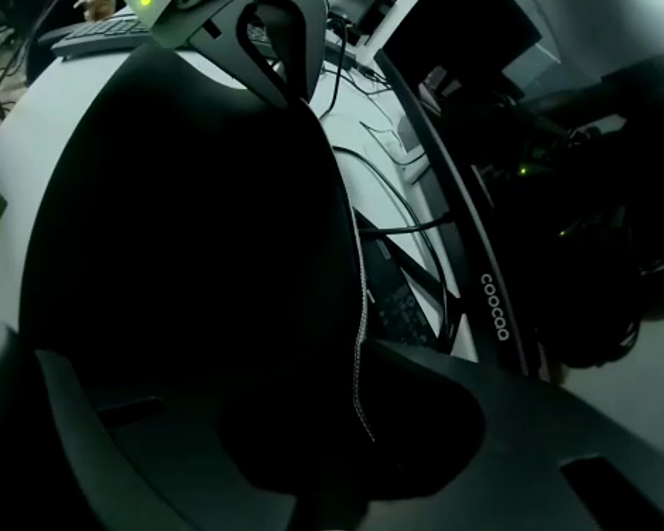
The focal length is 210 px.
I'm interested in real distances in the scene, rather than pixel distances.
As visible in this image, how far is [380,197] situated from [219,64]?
217 mm

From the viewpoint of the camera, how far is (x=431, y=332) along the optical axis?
19.4 centimetres

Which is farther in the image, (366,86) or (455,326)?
(366,86)

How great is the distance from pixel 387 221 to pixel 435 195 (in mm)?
84

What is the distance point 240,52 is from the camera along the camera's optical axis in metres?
0.093

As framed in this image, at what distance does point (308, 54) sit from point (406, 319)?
0.771ft

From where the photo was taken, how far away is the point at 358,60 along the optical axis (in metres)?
0.366

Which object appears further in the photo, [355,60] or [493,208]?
[355,60]

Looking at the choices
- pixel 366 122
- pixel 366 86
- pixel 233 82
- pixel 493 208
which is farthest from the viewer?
pixel 366 86

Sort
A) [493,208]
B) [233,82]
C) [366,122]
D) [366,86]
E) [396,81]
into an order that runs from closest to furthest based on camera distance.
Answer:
[493,208] < [396,81] < [233,82] < [366,122] < [366,86]

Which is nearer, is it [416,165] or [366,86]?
[416,165]

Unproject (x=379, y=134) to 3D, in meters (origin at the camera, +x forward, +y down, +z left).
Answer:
(0.306, -0.217, -0.075)

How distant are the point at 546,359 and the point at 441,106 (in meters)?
0.194

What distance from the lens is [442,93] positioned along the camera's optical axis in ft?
0.403

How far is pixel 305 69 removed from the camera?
0.121 meters

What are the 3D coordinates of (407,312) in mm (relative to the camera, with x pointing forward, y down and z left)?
(191, 46, -69)

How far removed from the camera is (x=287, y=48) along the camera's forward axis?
0.372 ft

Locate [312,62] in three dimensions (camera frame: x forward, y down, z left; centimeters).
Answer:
(11.8, -15.0, 2.0)

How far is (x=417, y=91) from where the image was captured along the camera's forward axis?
14.4 centimetres

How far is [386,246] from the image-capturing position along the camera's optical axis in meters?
0.207

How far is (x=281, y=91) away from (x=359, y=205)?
0.145m

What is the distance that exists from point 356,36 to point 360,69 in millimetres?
99

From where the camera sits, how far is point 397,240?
0.805ft
